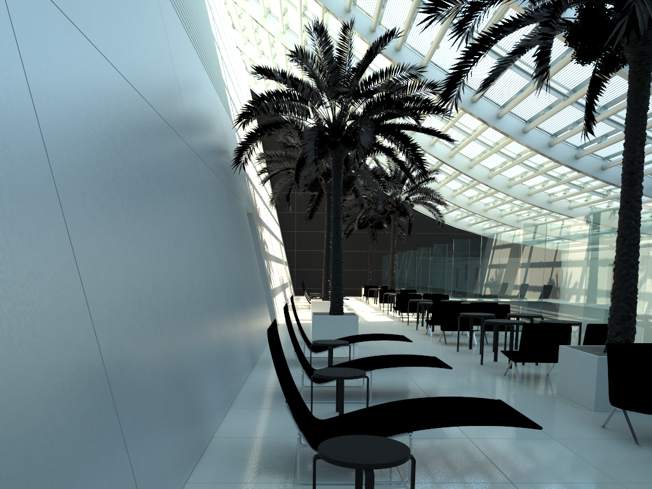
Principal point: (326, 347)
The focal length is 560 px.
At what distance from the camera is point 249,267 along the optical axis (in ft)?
38.7

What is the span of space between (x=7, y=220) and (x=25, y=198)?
0.25 metres

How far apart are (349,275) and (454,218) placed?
768 centimetres

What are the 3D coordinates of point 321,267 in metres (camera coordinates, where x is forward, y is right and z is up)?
(36.71, -0.32, 5.30)

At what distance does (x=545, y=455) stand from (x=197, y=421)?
3.05 meters

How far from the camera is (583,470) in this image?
449 cm

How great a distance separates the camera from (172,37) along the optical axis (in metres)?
7.94

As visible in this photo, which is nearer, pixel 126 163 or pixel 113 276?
pixel 113 276

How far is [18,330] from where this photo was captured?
7.46ft

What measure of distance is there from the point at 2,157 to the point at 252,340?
24.0 feet

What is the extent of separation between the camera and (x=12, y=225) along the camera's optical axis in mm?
2400

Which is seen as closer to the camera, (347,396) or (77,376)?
(77,376)

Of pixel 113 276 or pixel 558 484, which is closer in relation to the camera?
pixel 113 276

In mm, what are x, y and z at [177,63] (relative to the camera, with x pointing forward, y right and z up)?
(7896, -2115, 4037)

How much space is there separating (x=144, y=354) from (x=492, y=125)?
17.0 metres

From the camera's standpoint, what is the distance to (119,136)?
4283 millimetres

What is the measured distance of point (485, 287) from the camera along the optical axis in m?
14.7

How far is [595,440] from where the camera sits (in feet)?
17.3

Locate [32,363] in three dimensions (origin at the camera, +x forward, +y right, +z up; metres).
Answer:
(2.33, -1.23, -0.06)

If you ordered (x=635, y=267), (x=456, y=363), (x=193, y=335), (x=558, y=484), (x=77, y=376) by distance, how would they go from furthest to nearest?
(x=456, y=363) → (x=635, y=267) → (x=193, y=335) → (x=558, y=484) → (x=77, y=376)

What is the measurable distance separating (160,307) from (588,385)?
4.97 m

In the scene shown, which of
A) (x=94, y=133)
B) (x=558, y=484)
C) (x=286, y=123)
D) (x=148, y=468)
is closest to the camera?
(x=148, y=468)

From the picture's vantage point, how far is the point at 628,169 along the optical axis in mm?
6622
